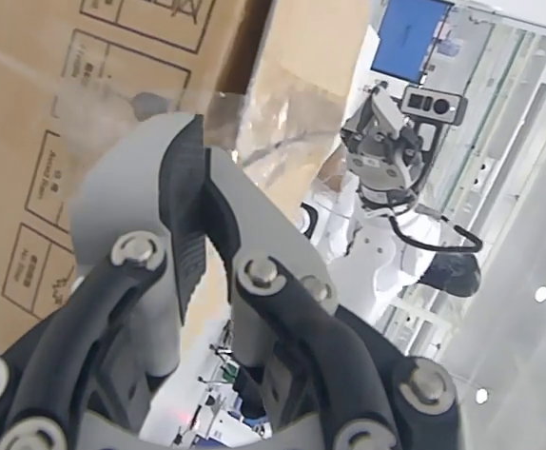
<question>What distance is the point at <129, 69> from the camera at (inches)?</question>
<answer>I'd say 5.3 inches.</answer>
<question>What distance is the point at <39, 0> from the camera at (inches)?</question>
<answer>I'd say 5.5 inches.</answer>
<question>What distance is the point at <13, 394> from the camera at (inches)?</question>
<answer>I'd say 2.7 inches.</answer>
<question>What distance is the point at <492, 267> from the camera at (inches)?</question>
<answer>I'd say 256.9 inches.</answer>
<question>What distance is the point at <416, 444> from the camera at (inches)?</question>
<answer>I'd say 2.7 inches.</answer>
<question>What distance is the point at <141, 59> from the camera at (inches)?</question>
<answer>I'd say 5.3 inches.</answer>
